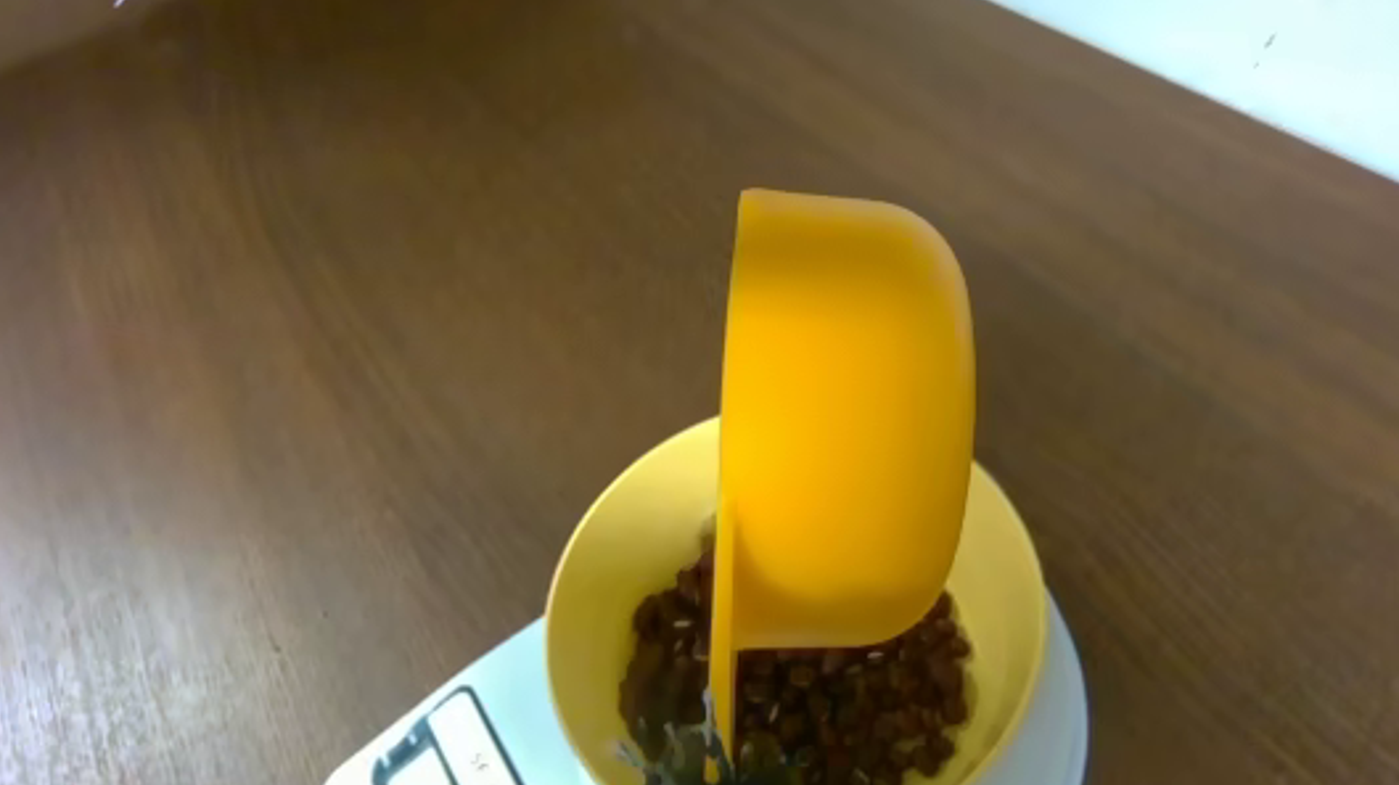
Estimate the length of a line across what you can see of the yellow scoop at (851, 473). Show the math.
True size ~ 3.2 cm
Opposite edges: (721, 467), (967, 479)
Apparent size = sqrt((967 - 721)**2 + (479 - 467)**2) = 246 px
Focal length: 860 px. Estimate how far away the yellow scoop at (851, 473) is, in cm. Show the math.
Depth = focal length * true size / apparent size = 860 * 3.2 / 246 = 11.2 cm
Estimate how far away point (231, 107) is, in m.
0.585
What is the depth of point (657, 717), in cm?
22.4
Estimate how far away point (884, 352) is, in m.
0.108
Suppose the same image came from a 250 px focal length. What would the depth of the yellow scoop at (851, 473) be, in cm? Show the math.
Depth = focal length * true size / apparent size = 250 * 3.2 / 246 = 3.3 cm
